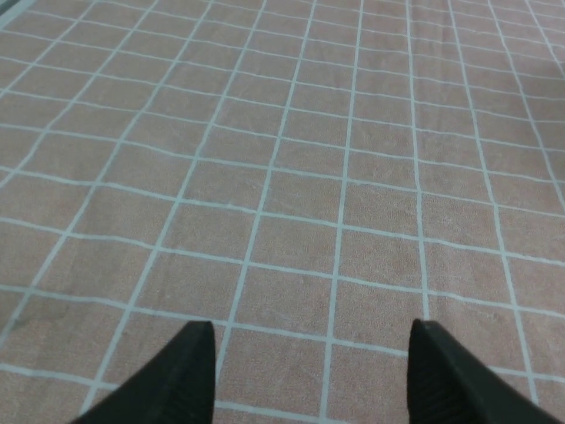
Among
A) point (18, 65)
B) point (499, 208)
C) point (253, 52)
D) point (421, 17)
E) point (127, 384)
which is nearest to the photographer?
point (127, 384)

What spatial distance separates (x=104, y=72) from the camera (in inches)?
15.01

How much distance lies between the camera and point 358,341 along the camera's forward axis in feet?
0.781

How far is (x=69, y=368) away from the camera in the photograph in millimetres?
214

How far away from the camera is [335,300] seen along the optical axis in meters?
0.254

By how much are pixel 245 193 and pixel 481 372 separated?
0.731ft

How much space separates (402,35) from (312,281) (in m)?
0.315

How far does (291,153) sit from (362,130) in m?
0.062

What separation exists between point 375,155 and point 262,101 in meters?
0.091

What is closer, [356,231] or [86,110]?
[356,231]

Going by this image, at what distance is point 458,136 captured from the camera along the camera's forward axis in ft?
1.227

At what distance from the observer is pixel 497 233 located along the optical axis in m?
0.303

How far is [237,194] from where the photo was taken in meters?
0.302

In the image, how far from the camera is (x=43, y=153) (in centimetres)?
30.9

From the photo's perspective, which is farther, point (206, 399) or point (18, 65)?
point (18, 65)

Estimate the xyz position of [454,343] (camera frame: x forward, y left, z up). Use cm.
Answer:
(9.9, -3.2, -2.5)

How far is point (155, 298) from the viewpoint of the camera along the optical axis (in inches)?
9.57

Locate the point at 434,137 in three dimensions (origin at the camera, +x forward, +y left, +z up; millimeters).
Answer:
(369, -106, 52)

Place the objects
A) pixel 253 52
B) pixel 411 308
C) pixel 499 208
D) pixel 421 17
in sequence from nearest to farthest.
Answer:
pixel 411 308
pixel 499 208
pixel 253 52
pixel 421 17

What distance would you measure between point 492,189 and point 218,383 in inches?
8.43

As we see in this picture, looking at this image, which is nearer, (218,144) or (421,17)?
(218,144)

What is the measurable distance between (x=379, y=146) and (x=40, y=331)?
0.230 meters

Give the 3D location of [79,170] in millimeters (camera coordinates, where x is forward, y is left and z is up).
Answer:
(301, 113, 23)
